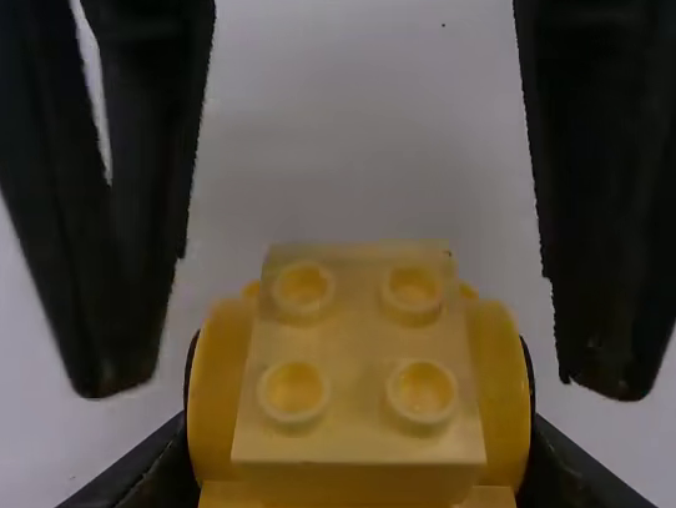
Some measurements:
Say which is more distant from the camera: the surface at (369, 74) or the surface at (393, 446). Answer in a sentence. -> Between the surface at (369, 74) and the surface at (393, 446), the object deeper in the scene is the surface at (369, 74).
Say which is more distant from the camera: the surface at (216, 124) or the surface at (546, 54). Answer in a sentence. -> Between the surface at (216, 124) and the surface at (546, 54), the object deeper in the scene is the surface at (216, 124).
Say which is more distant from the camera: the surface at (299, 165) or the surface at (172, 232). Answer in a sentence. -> Between the surface at (299, 165) and the surface at (172, 232), the object deeper in the scene is the surface at (299, 165).
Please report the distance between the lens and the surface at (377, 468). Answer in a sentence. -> The camera sees the surface at (377, 468) at a depth of 5.7 cm.
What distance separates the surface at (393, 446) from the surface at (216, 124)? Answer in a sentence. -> In the real scene, the surface at (393, 446) and the surface at (216, 124) are separated by 13.9 cm, point to point.
